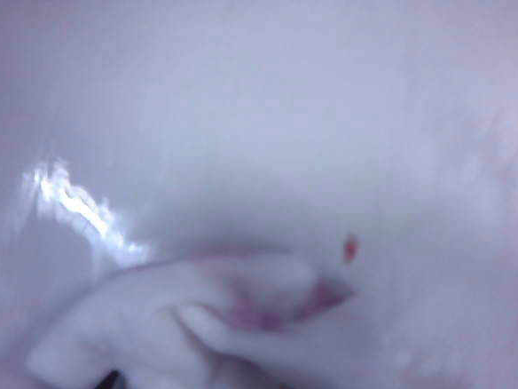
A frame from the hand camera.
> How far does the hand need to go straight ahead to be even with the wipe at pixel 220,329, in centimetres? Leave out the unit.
0.5
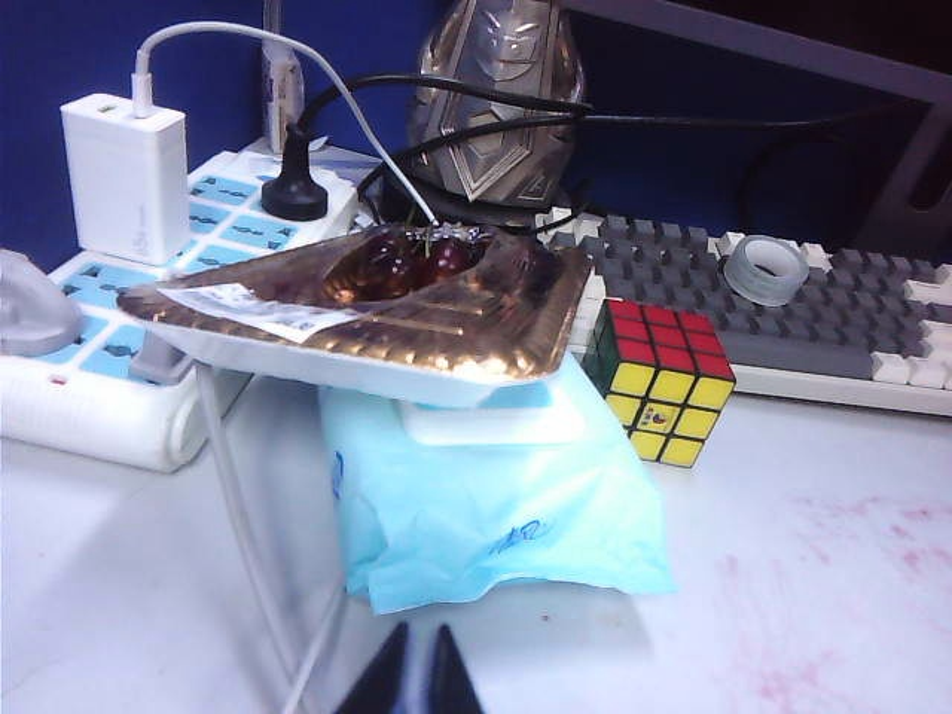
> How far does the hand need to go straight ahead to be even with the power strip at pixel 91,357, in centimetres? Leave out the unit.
17.2
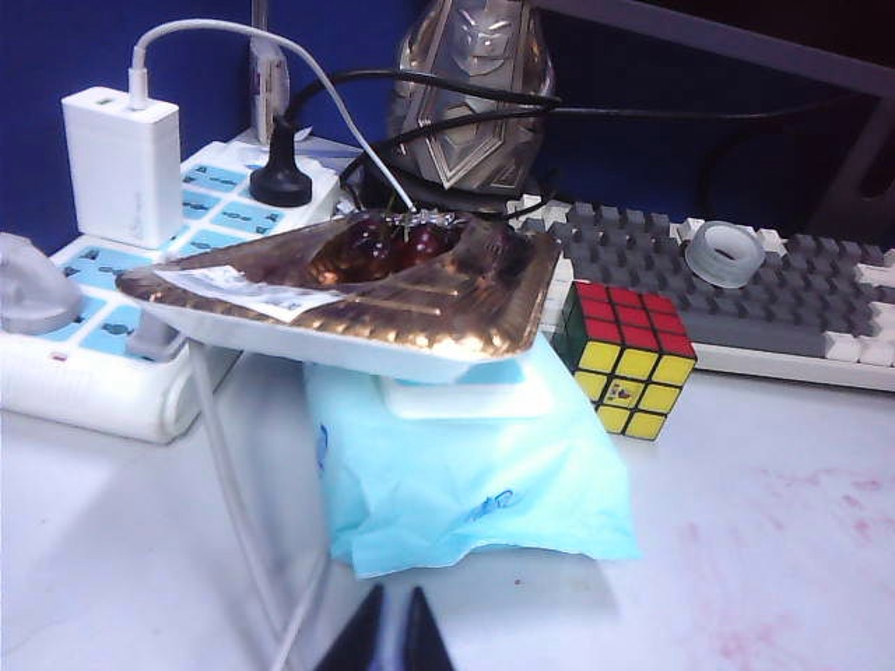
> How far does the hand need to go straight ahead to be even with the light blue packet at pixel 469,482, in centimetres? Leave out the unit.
11.0
